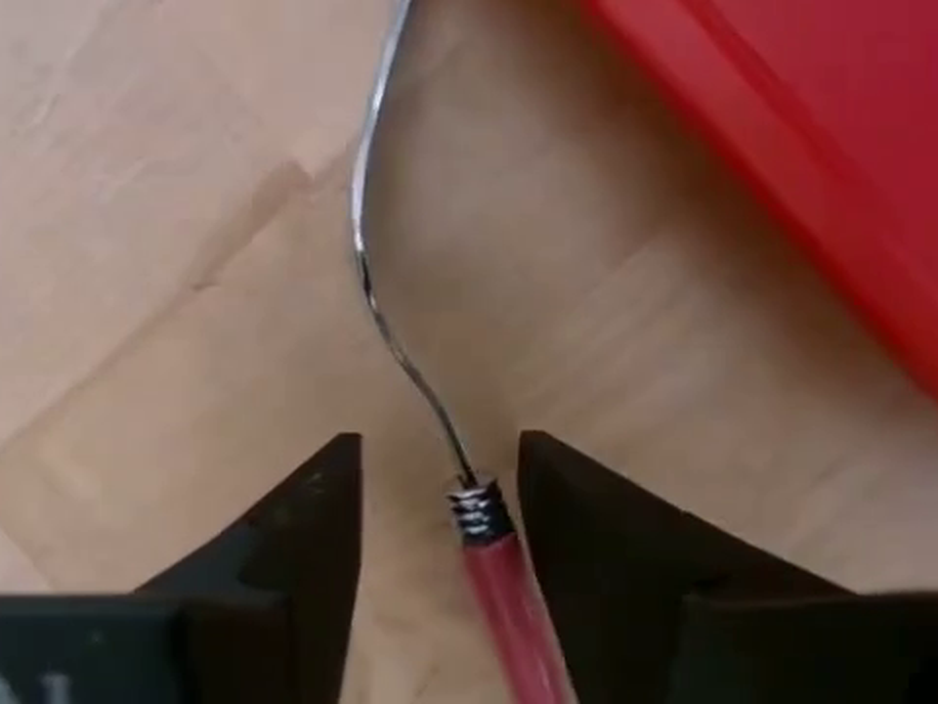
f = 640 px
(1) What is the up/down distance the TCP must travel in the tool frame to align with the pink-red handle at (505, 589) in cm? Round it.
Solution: down by 2 cm
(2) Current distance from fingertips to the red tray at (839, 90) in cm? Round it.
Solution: roughly 9 cm
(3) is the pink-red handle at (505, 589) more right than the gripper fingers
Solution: yes
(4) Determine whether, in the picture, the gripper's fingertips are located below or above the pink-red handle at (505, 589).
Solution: above
